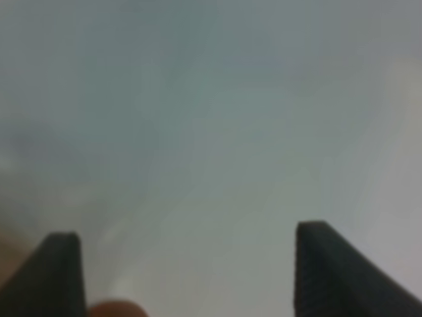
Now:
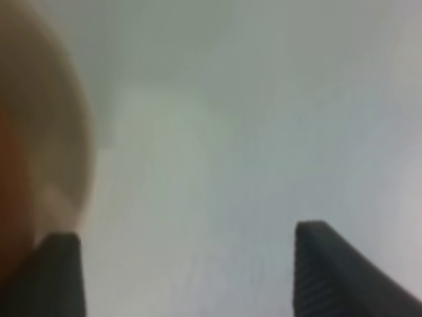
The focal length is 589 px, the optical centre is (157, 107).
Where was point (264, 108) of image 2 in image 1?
out of view
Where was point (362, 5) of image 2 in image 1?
hidden
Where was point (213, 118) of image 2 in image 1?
out of view
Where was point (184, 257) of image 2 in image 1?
out of view
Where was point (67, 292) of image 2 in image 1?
on the gripper
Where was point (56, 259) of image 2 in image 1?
on the gripper
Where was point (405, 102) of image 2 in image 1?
out of view
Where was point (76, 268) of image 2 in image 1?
on the gripper
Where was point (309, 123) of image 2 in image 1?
out of view
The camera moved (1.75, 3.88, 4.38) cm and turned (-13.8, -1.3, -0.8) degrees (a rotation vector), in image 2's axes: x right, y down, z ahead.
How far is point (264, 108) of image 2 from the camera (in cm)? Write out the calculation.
In image 1: out of view, so can't triangulate
Depth by eye ≈ 17.4 cm
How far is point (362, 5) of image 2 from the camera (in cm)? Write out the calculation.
In image 1: hidden, so can't triangulate
Depth by eye ≈ 17.8 cm
